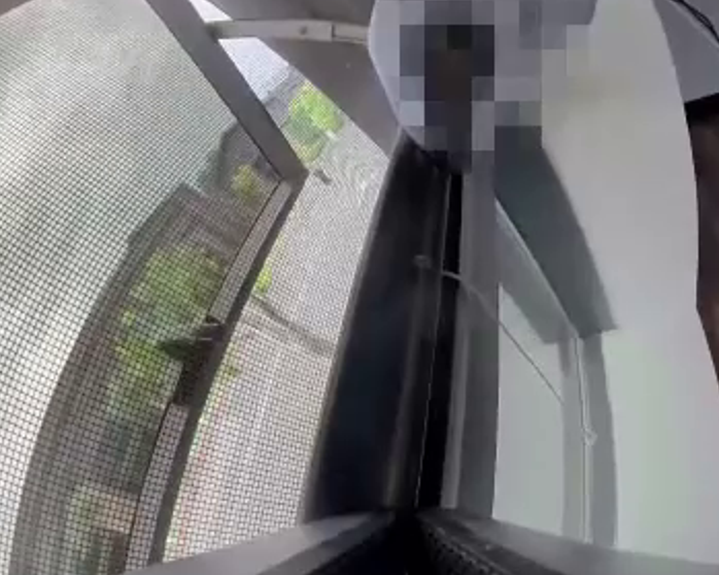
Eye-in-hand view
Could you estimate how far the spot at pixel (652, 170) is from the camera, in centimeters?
about 41 centimeters
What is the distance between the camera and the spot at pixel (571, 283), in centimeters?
about 68 centimeters
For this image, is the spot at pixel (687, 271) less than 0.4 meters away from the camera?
no
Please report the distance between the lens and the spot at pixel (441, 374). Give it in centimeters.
about 12 centimeters
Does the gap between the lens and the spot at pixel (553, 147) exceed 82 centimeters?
no
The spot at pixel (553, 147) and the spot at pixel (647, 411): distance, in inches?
about 28 inches
